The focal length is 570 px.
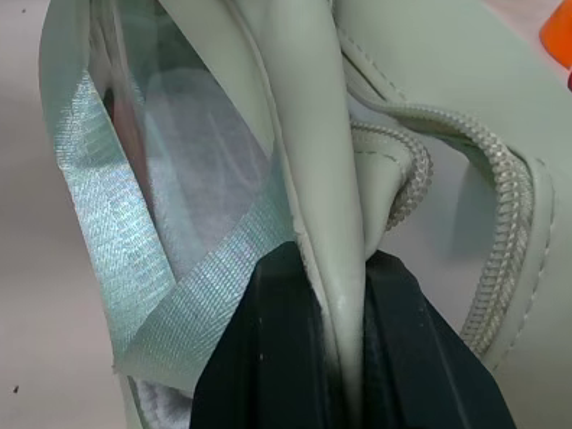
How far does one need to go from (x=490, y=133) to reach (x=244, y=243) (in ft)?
0.152

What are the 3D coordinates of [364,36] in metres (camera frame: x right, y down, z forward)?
(0.017, -0.037, 0.120)

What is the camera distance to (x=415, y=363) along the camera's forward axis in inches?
2.53

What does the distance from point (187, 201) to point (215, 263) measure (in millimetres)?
68

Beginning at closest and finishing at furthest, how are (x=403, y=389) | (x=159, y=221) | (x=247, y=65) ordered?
(x=403, y=389), (x=247, y=65), (x=159, y=221)

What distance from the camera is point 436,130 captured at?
9.8cm

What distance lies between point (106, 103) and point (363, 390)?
15.5 cm

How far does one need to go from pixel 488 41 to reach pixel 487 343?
0.065 meters

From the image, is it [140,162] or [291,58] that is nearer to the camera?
[291,58]

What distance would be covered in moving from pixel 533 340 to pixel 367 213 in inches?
1.23

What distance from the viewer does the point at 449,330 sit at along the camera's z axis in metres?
0.070

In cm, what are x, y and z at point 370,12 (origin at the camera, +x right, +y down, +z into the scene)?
(1.8, -4.4, 12.3)

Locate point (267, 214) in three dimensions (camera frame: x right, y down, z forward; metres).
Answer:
(-0.003, 0.000, 0.099)

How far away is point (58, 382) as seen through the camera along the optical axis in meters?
0.215

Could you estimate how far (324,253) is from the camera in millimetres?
75

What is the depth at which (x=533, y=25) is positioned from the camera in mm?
468

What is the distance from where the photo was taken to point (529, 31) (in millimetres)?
460

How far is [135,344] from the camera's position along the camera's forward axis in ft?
0.418

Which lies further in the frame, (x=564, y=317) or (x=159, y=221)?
(x=159, y=221)

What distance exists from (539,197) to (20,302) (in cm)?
21.5

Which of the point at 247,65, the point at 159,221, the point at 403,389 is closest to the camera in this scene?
the point at 403,389

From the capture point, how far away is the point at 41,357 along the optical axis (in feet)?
0.722

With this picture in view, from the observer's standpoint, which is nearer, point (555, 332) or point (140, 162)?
point (555, 332)
